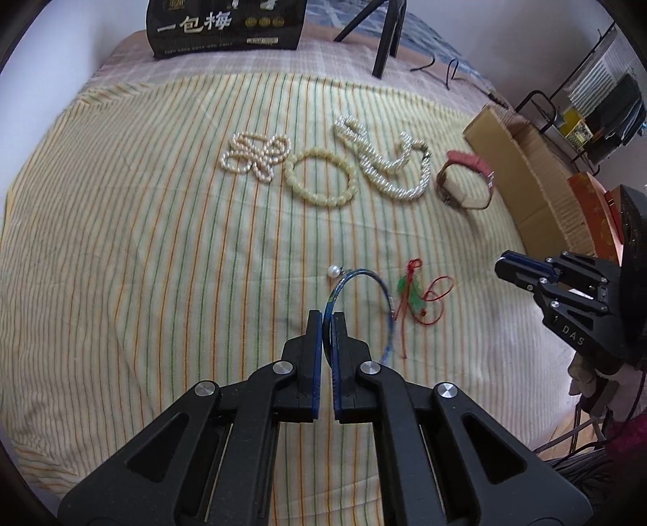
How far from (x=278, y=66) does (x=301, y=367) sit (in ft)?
1.09

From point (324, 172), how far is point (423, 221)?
9.4cm

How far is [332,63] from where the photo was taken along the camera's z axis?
282 millimetres

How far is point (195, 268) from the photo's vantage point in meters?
0.15

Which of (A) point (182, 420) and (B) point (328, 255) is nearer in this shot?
(A) point (182, 420)

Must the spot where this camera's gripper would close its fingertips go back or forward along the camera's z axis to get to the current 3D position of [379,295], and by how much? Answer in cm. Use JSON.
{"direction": "forward", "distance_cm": 4.2}

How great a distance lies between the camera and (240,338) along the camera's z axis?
0.14 m

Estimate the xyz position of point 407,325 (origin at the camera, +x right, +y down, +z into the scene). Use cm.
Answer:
(6.0, 5.0, 16.9)

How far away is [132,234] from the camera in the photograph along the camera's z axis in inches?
5.47

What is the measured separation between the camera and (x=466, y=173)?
24.9cm

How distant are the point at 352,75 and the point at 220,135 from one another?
0.21 meters

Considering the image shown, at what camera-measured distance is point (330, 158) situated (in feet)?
0.67

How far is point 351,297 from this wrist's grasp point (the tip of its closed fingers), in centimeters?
4.1

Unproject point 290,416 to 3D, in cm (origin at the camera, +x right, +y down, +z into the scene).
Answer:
(-1.0, 4.7, 6.1)

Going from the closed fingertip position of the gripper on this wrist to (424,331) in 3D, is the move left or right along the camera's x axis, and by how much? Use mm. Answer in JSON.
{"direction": "right", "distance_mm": 75}

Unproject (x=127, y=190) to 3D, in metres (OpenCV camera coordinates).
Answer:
(-0.157, -0.052, 0.148)

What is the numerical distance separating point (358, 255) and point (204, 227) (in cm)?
11.1

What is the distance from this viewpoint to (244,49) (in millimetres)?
257

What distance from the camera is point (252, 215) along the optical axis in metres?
0.17

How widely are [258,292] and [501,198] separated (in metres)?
0.30

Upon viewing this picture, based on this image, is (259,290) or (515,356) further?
(515,356)

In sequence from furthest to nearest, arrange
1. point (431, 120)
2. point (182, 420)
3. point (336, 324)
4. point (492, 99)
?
point (492, 99) > point (431, 120) > point (336, 324) > point (182, 420)

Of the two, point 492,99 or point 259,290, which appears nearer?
point 259,290

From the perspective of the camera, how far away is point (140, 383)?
110mm

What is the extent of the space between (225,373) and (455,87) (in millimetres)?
578

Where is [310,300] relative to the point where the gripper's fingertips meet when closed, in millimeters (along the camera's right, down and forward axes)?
(-9, -5, 29)

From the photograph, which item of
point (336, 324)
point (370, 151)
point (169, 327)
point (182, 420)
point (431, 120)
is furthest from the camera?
point (431, 120)
